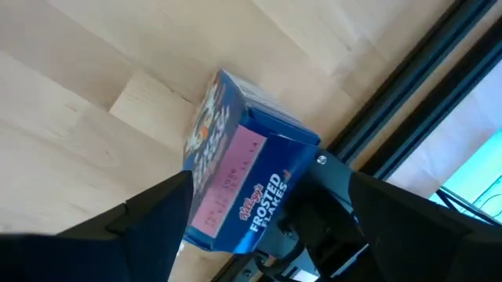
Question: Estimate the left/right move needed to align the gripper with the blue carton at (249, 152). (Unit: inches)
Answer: 0.4 in left, approximately.

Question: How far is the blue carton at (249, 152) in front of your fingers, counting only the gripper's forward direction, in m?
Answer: Approximately 0.005 m.

